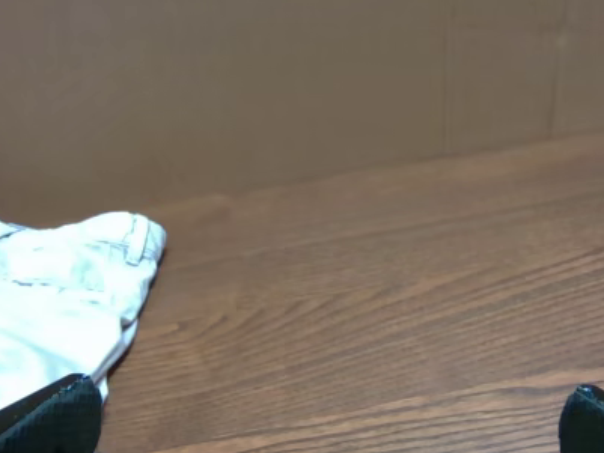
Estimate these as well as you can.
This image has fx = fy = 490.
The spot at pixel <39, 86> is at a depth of 54.8 cm.
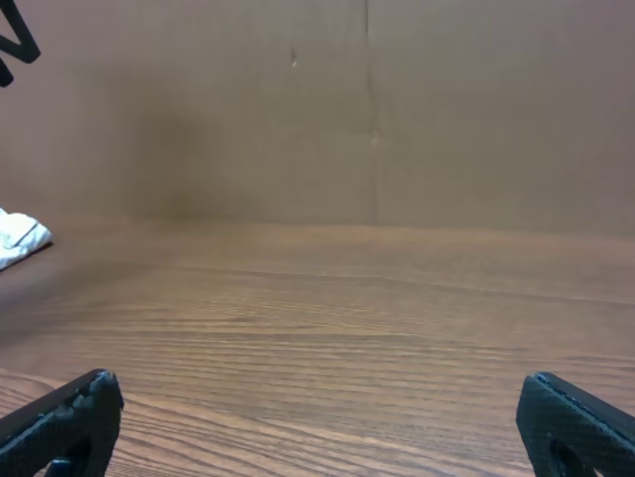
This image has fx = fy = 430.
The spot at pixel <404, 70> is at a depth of 53.7 cm.
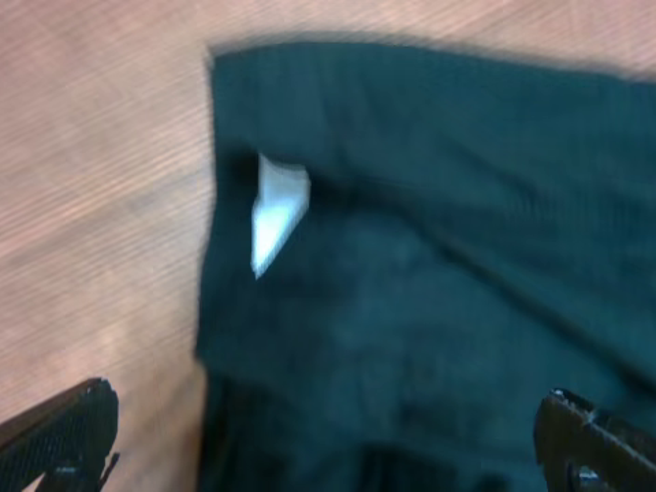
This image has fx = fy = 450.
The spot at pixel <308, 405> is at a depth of 21.9 cm.
